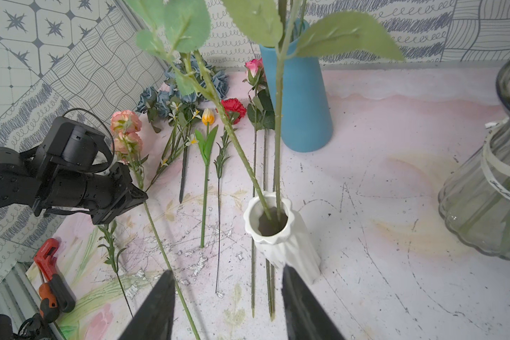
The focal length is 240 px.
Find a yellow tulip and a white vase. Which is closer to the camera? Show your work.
Yellow tulip: at (208, 114), depth ~ 61.1 cm
White vase: at (288, 248), depth ~ 23.7 cm
Comparison: 23.7 < 61.1
Closer to the camera: white vase
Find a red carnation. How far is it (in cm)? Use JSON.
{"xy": [232, 105], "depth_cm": 55.5}
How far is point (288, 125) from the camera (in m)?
0.419
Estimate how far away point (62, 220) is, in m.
0.719
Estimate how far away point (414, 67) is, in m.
0.482
